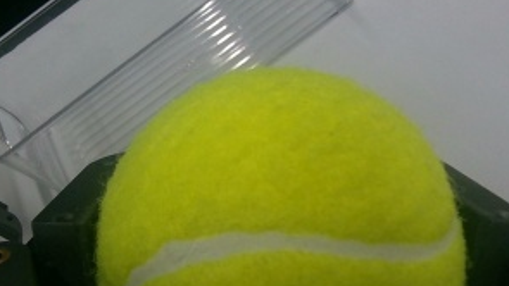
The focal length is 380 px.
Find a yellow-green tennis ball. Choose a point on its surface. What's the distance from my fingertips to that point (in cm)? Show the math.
Where the fingertips would meet: pixel (265, 205), depth ≈ 11.2 cm
Yellow-green tennis ball: pixel (280, 250), depth ≈ 5.5 cm
Ahead = object depth - fingertip depth = 5.5 - 11.2 = -5.7 cm
Right of the fingertips ≈ -0.2 cm
Down from the fingertips ≈ 0.3 cm
Total distance = sqrt(ahead^2 + right^2 + down^2) = sqrt((-5.7)^2 + (-0.2)^2 + 0.3^2) = 5.7 cm
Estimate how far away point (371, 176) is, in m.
0.06
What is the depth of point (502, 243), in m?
0.07
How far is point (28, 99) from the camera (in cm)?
31.9
